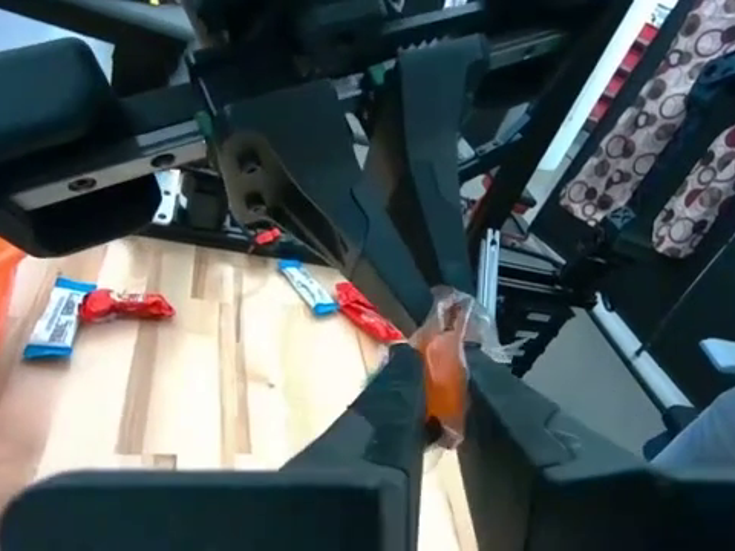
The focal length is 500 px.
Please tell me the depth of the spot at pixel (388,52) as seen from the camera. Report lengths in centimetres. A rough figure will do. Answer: about 14 cm
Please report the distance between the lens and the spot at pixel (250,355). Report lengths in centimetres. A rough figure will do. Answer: about 49 cm
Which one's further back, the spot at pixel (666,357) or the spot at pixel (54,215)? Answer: the spot at pixel (666,357)
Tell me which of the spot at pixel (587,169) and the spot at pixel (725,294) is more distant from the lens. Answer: the spot at pixel (587,169)
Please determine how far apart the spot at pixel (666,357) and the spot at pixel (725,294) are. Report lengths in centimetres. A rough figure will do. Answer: about 35 cm
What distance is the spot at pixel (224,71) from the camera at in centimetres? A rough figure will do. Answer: about 12 cm
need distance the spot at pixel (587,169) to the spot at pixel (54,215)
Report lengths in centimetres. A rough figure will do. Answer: about 295 cm
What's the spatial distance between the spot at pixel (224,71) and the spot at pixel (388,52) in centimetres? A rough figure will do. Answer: about 5 cm
